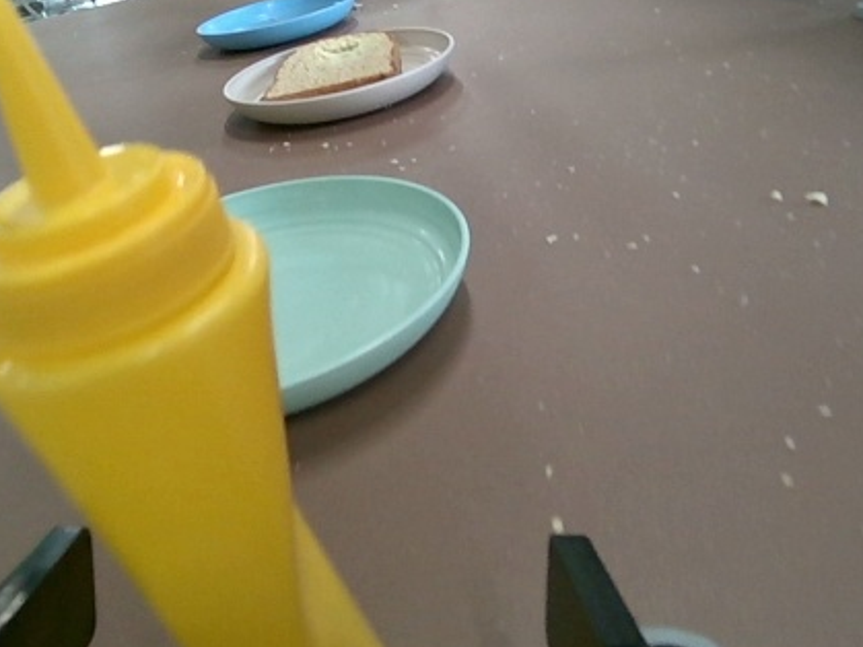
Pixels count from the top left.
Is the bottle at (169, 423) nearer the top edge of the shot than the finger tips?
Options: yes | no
yes
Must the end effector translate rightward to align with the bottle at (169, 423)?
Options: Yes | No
No
